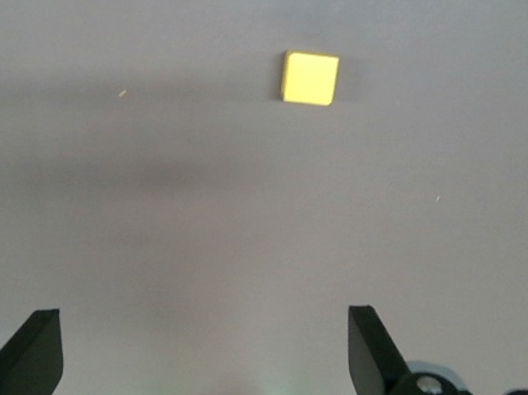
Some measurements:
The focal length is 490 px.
Seen from the hand camera, aiming at the small bright yellow cube at column 311, row 73 calls for a shift up.
Relative to the jaws, the side-to-side position of the small bright yellow cube at column 311, row 73 is ninety-one millimetres right.
Looking down the gripper's axis, the fingertips are behind the small bright yellow cube at column 311, row 73 by three hundred fifty-four millimetres.
